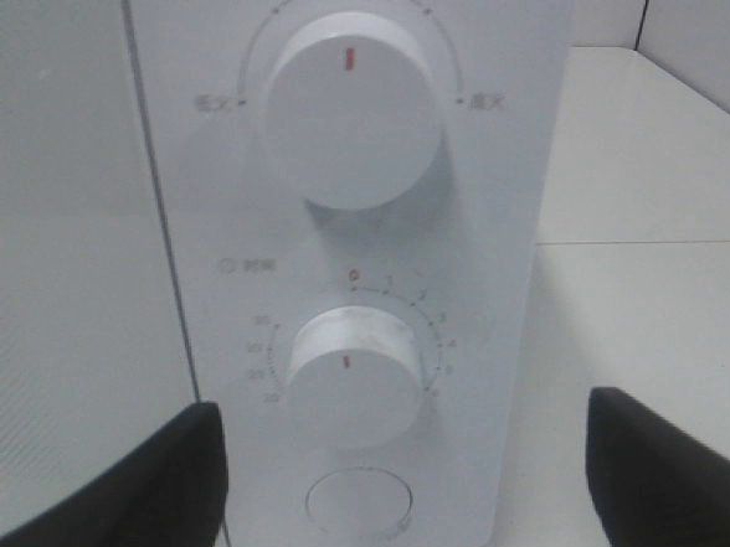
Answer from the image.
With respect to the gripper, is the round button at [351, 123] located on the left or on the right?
In the photo, the round button at [351, 123] is found to the left of the gripper.
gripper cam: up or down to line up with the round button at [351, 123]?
The gripper, to aim squarely at the round button at [351, 123], must move in the image up.
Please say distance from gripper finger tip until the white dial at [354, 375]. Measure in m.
The distance from the fingertips to the white dial at [354, 375] is 0.047 metres.
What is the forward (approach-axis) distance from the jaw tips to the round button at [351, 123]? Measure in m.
The forward distance from the fingertips along the gripper's axis to the round button at [351, 123] is 0.033 metres.
